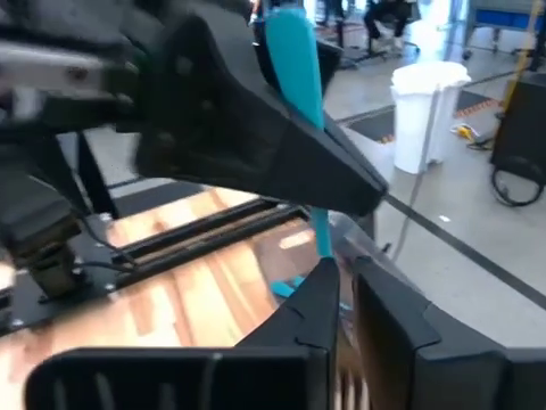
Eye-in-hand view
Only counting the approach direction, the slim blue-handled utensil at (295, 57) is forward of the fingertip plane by 26 mm.
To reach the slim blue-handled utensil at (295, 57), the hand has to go left.
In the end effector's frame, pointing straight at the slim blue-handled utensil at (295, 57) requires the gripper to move up.
